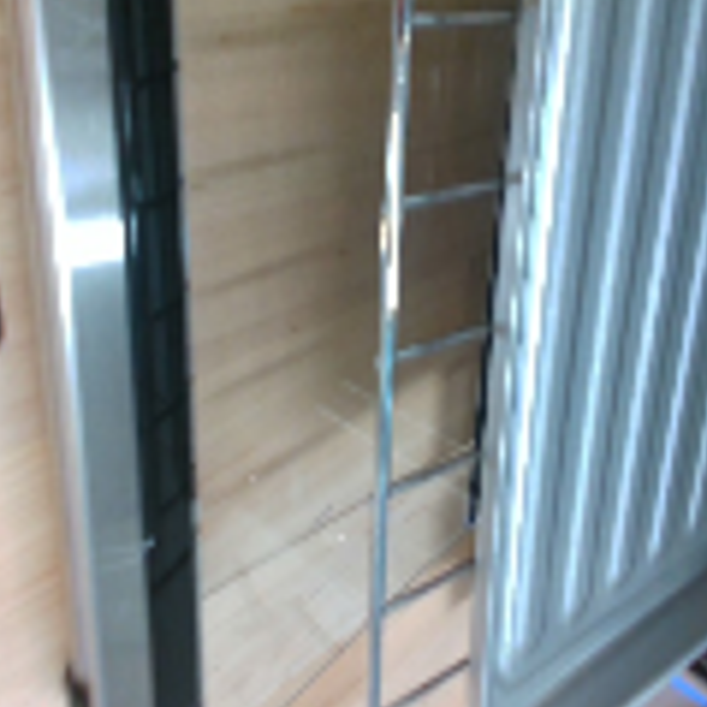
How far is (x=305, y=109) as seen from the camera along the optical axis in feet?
0.709

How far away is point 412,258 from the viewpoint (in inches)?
10.33

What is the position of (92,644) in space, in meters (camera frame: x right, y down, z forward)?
(-0.068, 0.057, 0.193)

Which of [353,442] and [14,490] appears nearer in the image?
[14,490]

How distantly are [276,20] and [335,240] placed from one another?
0.183 ft

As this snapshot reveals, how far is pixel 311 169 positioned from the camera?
225 mm

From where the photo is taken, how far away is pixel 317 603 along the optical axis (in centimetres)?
27.7

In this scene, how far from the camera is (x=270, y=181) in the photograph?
21.6cm

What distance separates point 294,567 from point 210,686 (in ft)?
0.133

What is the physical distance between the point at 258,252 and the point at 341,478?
0.079m

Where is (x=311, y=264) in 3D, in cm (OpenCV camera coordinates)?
(-1.3, -2.1, 23.3)

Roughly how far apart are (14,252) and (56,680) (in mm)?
98

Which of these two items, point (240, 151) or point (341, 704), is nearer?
point (240, 151)

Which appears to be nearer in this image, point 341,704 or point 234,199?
point 234,199

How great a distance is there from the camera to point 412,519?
0.990ft

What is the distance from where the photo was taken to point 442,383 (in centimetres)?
29.3

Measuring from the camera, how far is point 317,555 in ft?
0.885
